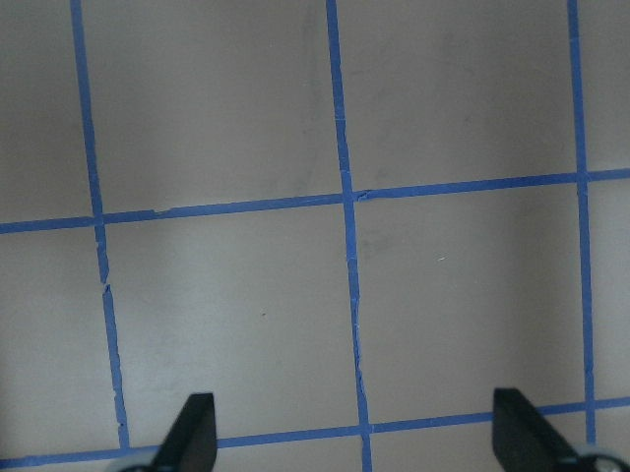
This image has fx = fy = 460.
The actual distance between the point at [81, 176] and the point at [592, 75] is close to 20.1 inches.
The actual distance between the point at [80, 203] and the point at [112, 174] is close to 1.7 inches.
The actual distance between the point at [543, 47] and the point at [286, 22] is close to 9.9 inches.
